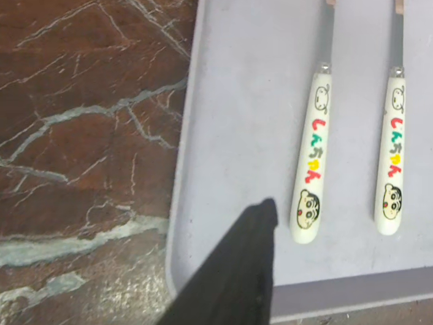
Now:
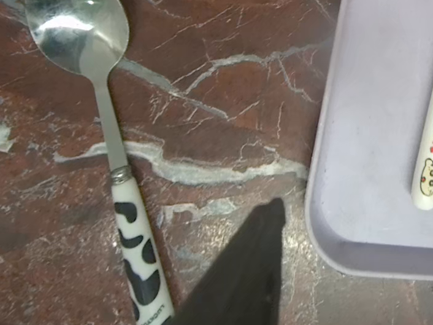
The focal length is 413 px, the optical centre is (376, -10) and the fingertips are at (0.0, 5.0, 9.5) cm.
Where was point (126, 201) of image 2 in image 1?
out of view
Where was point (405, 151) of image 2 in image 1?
[281, 185]
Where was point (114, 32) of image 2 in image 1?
out of view
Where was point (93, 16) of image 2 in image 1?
out of view
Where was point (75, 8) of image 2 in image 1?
out of view
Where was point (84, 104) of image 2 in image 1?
out of view
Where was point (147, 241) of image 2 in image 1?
out of view
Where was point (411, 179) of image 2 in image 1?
[288, 213]
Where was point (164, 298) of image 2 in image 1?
out of view
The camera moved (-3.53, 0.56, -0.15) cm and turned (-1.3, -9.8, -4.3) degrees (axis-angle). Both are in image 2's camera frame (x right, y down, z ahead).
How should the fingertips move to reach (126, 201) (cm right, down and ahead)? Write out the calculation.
Same point in image 1: out of view, so can't triangulate
Estimated depth ~ 18.9 cm
Right of the camera ~ -11.4 cm
Down from the camera ~ 9.0 cm
From the fingertips = (right, down, depth) - fingertips = (-11.4, 9.0, 18.9) - (0.0, 5.0, 9.5) = (-11.4, 4.0, 9.4) cm
Would closing now pinch that exact spot? no
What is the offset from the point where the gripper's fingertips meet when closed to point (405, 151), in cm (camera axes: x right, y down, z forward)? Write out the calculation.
Same point in image 1: (281, 185)
Lens distortion: small
Corrected for the turn = (281, 185) rotated by (1.3, 9.8, 4.3) degrees = (340, 164)
Parallax in x = 340 - 405 = -65 px
Pixels from centre = 340 - 376 = -36 px
Depth = (focal length * move right - pixels from centre * move ahead) / parallax = (413 * (-3.53) - (-36) * (-0.15)) / (-65) = (-1457.89 - 5.4) / (-65) = -1463.29 / (-65) = 22.5 cm
Right of the camera ~ 1.6 cm
Down from the camera ~ 8.2 cm
From the fingertips = (right, down, depth) - fingertips = (1.6, 8.2, 22.5) - (0.0, 5.0, 9.5) = (1.6, 3.2, 13.0) cm
Would closing now pinch that exact spot? no
